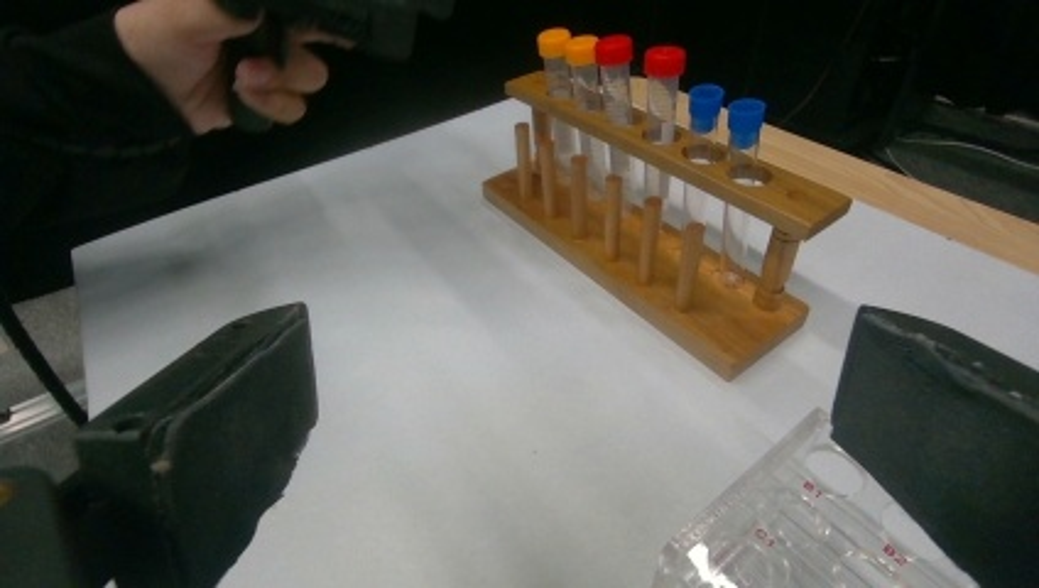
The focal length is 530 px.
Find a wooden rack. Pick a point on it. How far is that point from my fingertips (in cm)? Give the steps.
Where the fingertips would meet: at (560, 324), depth ≈ 11.2 cm
Wooden rack: at (648, 258), depth ≈ 30.6 cm
Ahead = object depth - fingertip depth = 30.6 - 11.2 = 19.4 cm
Right of the fingertips ≈ 6.5 cm
Down from the fingertips ≈ -2.6 cm
Distance = sqrt(ahead^2 + right^2 + down^2) = sqrt(19.4^2 + 6.5^2 + (-2.6)^2) = 20.6 cm
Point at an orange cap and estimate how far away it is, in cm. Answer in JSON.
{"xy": [552, 37], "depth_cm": 33.2}
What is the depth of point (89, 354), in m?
0.330
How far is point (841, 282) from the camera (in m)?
0.331
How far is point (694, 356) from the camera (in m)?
0.294
